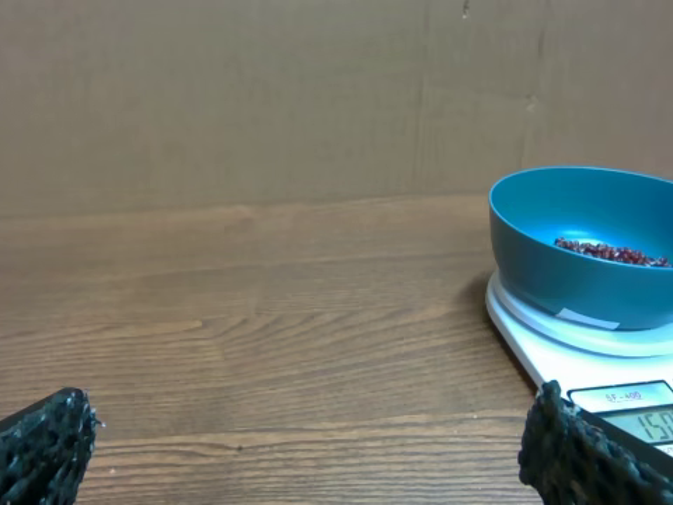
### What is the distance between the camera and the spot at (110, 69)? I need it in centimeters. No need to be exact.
It's 52cm away.

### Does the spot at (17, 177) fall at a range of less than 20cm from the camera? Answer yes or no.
No.

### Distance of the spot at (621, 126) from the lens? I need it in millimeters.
Its depth is about 621mm.

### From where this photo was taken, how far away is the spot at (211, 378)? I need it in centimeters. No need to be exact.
About 33cm from the camera.

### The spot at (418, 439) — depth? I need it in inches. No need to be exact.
Approximately 11in.

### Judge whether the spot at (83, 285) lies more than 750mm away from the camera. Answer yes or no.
No.

